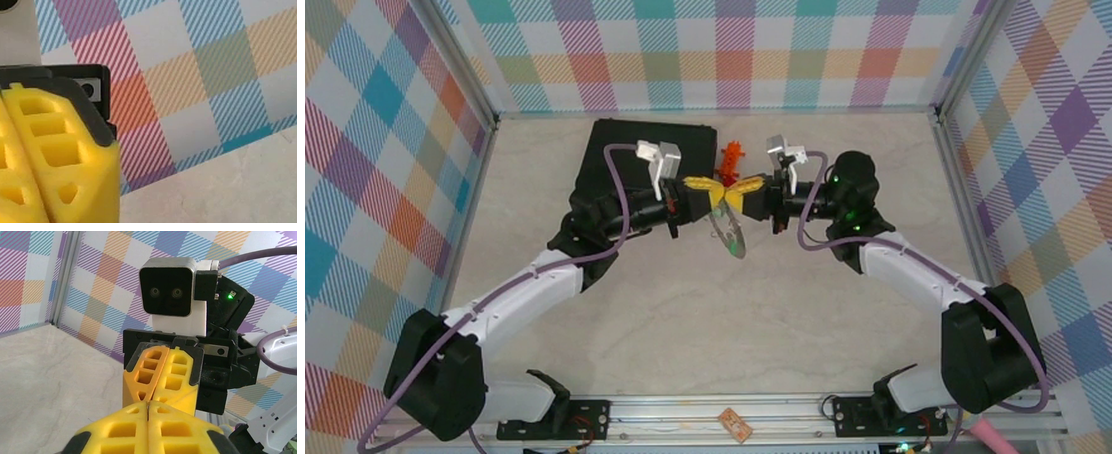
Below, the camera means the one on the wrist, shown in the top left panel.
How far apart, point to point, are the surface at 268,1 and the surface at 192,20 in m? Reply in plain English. approx 0.121 m
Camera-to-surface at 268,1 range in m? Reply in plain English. The camera is 0.755 m from the surface at 268,1.
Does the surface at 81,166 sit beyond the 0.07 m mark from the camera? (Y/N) Y
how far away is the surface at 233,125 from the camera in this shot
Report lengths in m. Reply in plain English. I'd estimate 0.805 m.
